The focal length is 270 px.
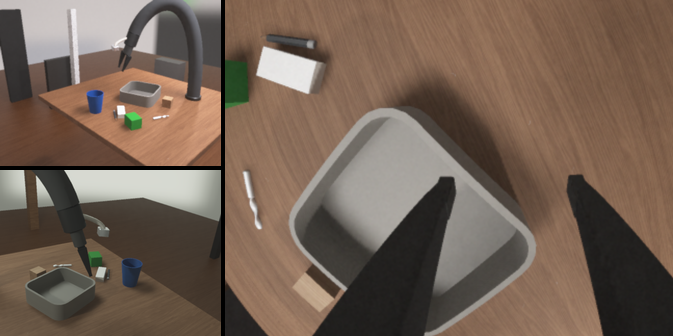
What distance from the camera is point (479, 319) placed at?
343 millimetres

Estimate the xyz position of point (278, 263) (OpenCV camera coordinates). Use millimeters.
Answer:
(-274, 157, 356)

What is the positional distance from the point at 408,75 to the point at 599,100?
0.690 feet

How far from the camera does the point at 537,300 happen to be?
1.073ft

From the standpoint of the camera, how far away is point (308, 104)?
289 mm

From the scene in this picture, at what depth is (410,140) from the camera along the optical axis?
0.28 meters

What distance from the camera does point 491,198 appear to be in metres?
0.23

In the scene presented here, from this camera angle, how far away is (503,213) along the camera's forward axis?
0.23 m

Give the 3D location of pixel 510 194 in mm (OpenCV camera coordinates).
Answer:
(67, 29, 291)

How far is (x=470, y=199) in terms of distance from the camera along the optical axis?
293 millimetres

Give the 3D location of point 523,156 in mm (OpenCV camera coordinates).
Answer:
(80, -12, 279)

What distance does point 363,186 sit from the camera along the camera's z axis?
0.990 feet

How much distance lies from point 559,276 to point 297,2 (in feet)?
1.59

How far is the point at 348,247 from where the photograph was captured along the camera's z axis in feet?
1.05
